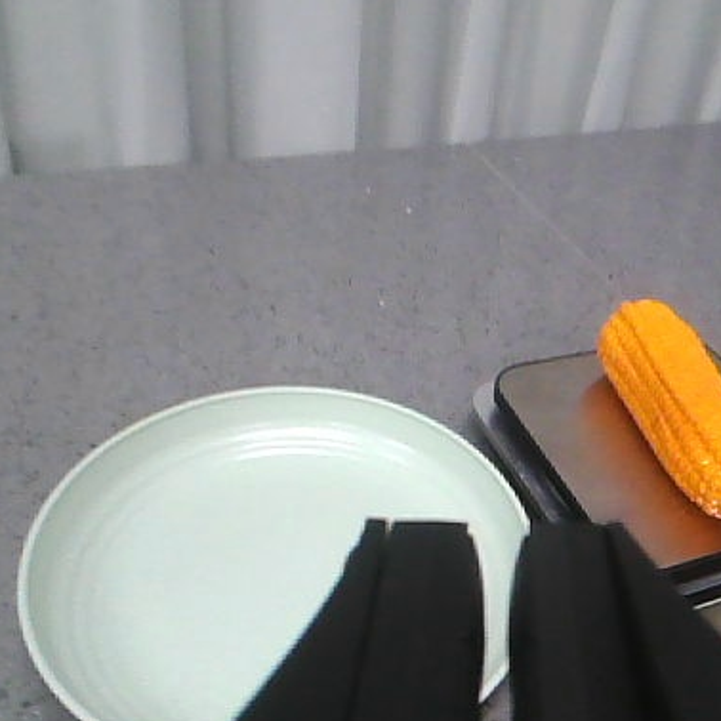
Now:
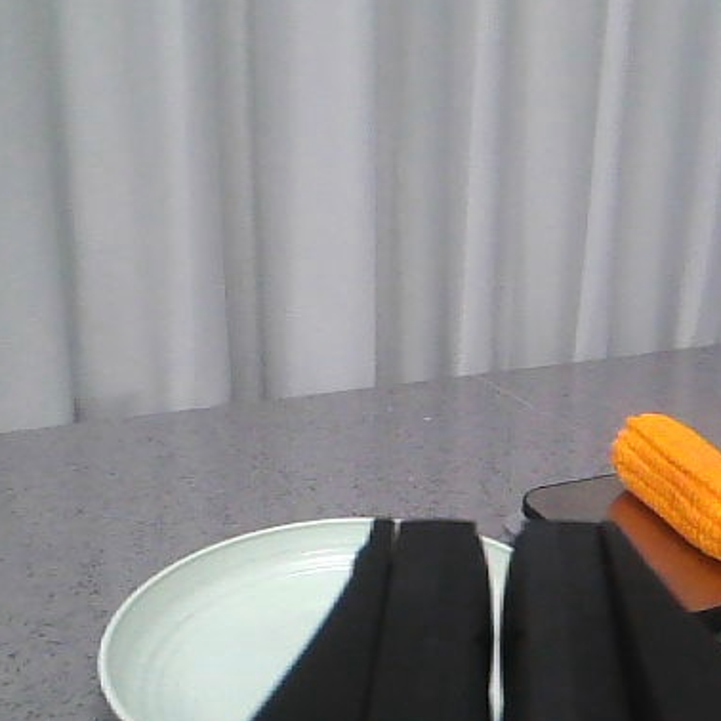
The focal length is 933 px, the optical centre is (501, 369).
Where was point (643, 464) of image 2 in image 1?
[631, 368]
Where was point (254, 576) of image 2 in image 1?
[198, 448]
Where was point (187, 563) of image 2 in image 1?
[123, 441]
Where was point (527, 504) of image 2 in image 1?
[499, 389]
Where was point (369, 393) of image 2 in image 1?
[347, 163]
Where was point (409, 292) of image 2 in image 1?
[399, 45]
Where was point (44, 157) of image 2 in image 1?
out of view
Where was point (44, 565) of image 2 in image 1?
out of view
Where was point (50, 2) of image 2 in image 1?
out of view
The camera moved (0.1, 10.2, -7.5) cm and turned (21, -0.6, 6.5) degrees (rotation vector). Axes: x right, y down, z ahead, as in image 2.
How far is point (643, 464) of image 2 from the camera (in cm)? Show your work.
Same point in image 1: (631, 368)
Lens distortion: small
Corrected for the turn = (631, 368) rotated by (-21, 0.6, -6.5) degrees = (670, 708)
Disparity in y = 708 - 464 = 244 px
Pixels from centre = 708 - 369 = 339 px
Depth = (focal length · move down - pixels from centre · move ahead) / disparity = (933 · 10.2 - 339 · (-7.5)) / 244 = (9516.6 - (-2542.5)) / 244 = 12059.1 / 244 = 49.4 cm
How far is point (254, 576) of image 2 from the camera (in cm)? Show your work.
Same point in image 1: (198, 448)
Lens distortion: small
Corrected for the turn = (198, 448) rotated by (-21, 0.6, -6.5) degrees = (208, 858)
Disparity in y = 858 - 576 = 282 px
Pixels from centre = 858 - 369 = 489 px
Depth = (focal length · move down - pixels from centre · move ahead) / disparity = (933 · 10.2 - 489 · (-7.5)) / 282 = (9516.6 - (-3667.5)) / 282 = 13184.1 / 282 = 46.8 cm
